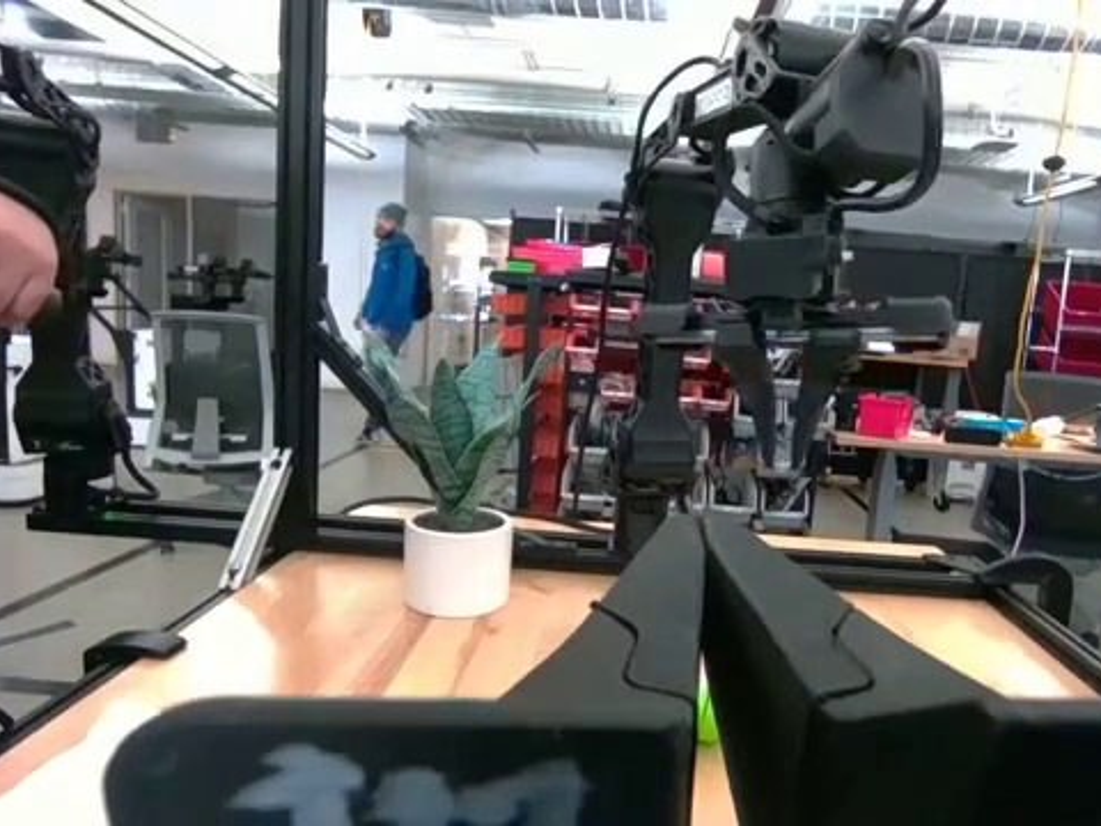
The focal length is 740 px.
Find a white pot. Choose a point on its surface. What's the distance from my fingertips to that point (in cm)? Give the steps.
Where the fingertips would meet: at (695, 542), depth ≈ 10.9 cm
White pot: at (459, 563), depth ≈ 63.7 cm
Forward = object depth - fingertip depth = 63.7 - 10.9 = 52.8 cm
Right of the fingertips ≈ -15.0 cm
Down from the fingertips ≈ 10.8 cm
Total distance = √(forward² + right² + down²) = √(52.8² + (-15.0)² + 10.8²) = 55.9 cm
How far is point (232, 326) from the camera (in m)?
3.208
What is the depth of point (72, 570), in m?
2.762
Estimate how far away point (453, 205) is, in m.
4.844
